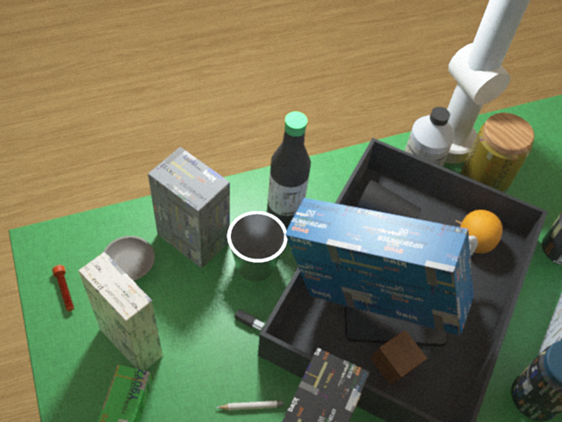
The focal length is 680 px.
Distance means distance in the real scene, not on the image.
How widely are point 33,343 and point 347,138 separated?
1.300m

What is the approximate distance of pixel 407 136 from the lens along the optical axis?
1.236 metres

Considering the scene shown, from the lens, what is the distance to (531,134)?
107.3cm

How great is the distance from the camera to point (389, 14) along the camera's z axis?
7.903ft

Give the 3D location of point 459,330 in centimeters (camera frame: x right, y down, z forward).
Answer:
(23.1, 15.4, 88.0)

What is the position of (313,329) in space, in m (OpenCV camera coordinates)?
(0.049, 0.175, 1.008)

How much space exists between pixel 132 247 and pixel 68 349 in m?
0.182

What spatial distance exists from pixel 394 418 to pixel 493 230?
0.333 m

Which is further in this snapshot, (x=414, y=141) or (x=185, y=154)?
(x=414, y=141)

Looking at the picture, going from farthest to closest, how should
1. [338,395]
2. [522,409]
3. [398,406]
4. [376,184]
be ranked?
[376,184] > [522,409] > [398,406] > [338,395]

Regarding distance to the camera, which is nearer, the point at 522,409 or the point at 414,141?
the point at 522,409

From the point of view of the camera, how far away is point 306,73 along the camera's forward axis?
221.7 cm

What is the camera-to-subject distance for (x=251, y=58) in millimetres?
2239

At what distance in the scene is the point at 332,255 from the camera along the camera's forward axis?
867mm

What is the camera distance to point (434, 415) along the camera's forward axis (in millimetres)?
947

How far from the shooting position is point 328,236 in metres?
0.857

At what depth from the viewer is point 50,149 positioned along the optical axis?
1974 mm

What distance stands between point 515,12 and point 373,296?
17.43 inches

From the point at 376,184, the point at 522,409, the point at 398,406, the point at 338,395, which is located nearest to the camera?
the point at 338,395

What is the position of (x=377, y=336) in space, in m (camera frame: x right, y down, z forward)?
(0.141, 0.184, 0.999)

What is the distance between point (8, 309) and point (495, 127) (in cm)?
124.3

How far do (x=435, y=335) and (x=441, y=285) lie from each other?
219mm
